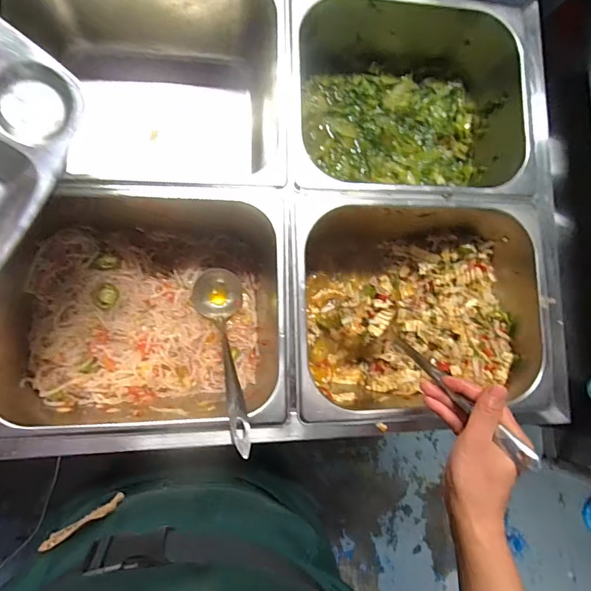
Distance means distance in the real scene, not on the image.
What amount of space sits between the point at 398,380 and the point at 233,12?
0.52 meters

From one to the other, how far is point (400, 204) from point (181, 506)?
0.40 m

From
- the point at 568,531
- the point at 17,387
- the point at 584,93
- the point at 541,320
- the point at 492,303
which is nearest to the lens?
the point at 17,387

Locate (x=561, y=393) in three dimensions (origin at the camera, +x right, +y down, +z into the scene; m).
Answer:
(0.334, 0.124, 0.531)

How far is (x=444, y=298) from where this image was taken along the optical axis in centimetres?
60.7

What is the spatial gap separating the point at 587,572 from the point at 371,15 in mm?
1920

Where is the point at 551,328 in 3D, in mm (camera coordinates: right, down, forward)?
(323, 42, 533)

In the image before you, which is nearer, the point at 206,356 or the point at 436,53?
the point at 206,356

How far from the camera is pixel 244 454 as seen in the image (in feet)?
1.42

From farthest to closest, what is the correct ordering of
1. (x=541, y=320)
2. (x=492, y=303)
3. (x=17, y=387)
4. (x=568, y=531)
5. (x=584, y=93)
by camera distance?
(x=568, y=531) > (x=584, y=93) > (x=492, y=303) > (x=541, y=320) > (x=17, y=387)

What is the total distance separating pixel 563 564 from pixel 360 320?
1.60m

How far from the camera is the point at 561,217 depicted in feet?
4.89

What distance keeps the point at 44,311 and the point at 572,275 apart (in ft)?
5.21

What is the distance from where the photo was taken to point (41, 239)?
19.88 inches

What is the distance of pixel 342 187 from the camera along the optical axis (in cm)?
50.5

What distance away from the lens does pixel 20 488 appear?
1226 mm

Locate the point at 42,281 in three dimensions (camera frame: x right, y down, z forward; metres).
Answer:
(-0.311, -0.017, 0.500)

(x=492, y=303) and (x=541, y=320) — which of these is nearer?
(x=541, y=320)

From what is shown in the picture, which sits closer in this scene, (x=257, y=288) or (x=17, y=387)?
(x=17, y=387)

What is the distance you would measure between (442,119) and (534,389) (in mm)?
407

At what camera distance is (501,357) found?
0.55m

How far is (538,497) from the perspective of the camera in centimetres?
150.4

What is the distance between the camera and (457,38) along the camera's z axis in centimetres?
60.0
